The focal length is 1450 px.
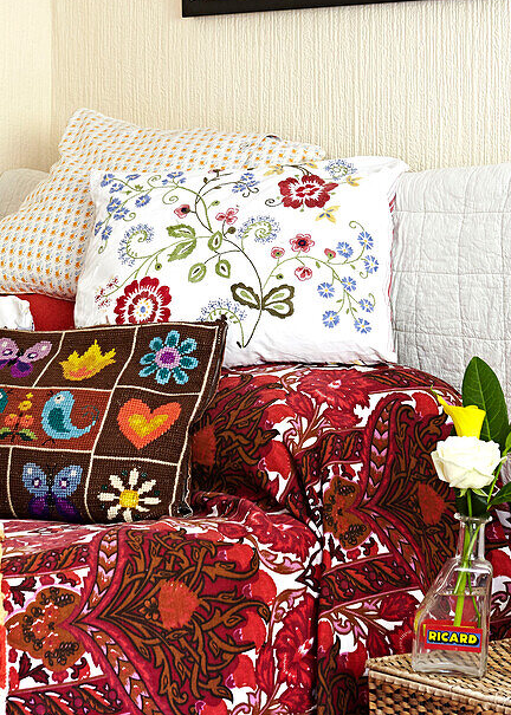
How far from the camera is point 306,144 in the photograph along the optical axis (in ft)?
9.27

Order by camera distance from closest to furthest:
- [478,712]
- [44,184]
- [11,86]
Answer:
[478,712]
[44,184]
[11,86]

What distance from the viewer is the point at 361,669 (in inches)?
83.0

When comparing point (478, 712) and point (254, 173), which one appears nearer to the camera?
point (478, 712)

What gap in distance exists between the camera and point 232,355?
2399 mm

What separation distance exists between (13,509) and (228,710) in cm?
44

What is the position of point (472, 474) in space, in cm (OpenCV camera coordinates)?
(28, 15, 186)

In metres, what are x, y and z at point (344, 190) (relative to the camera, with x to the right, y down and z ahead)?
(0.15, -0.29, 2.48)

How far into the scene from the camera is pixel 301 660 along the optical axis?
2052mm

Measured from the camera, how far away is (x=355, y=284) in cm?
241

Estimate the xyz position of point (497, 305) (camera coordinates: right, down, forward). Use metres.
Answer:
(0.40, -0.09, 2.41)

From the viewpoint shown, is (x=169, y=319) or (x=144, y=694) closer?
(x=144, y=694)

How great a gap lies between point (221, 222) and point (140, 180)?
25cm

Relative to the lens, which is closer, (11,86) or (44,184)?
(44,184)

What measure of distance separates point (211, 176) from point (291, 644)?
2.93ft

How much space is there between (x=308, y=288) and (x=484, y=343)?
31 cm

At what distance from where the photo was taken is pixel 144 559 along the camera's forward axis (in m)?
1.94

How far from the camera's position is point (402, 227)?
8.32 feet

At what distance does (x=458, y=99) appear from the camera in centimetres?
264

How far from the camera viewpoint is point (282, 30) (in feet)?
9.67

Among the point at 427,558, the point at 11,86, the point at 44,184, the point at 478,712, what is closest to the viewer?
the point at 478,712

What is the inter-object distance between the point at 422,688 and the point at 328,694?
0.63 ft

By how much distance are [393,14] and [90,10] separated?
95 cm
